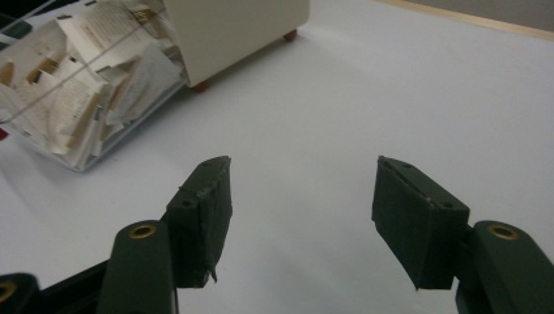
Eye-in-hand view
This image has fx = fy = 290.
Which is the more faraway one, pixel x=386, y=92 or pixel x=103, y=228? pixel x=386, y=92
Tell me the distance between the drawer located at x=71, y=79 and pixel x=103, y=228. 11.0 cm
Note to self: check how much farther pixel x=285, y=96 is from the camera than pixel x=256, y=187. 6.1 cm
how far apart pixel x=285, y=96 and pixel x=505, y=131 17.4 cm
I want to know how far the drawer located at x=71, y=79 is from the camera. 20.2 cm
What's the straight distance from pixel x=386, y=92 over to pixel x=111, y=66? 21.7 cm
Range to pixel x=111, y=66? 19.3 cm
